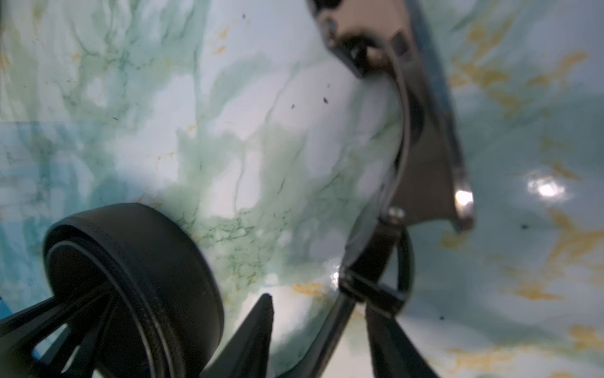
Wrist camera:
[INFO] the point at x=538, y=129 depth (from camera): 6 cm
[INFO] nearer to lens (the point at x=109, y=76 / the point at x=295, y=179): the point at x=295, y=179
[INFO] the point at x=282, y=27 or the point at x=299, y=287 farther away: the point at x=299, y=287
